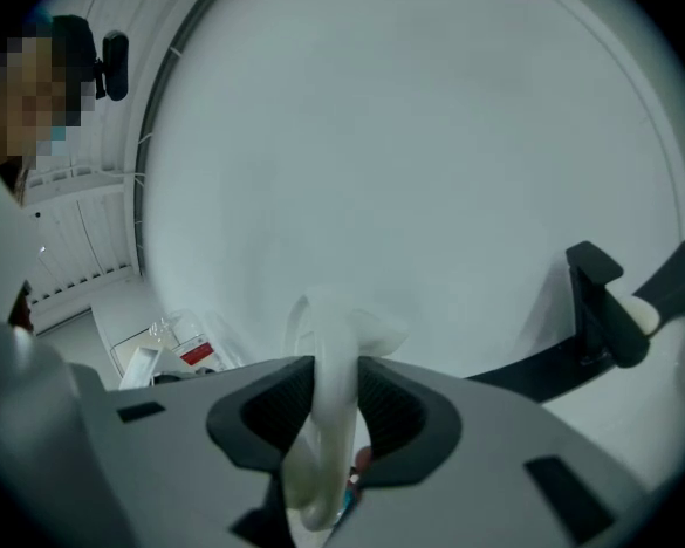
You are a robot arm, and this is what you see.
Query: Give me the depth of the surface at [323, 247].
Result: 33.9 centimetres.
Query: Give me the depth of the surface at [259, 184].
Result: 36.1 centimetres.
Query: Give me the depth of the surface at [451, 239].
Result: 23.9 centimetres.
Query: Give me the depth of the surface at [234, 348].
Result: 67.5 centimetres.
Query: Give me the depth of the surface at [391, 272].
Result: 29.5 centimetres.
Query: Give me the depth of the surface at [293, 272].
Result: 39.4 centimetres.
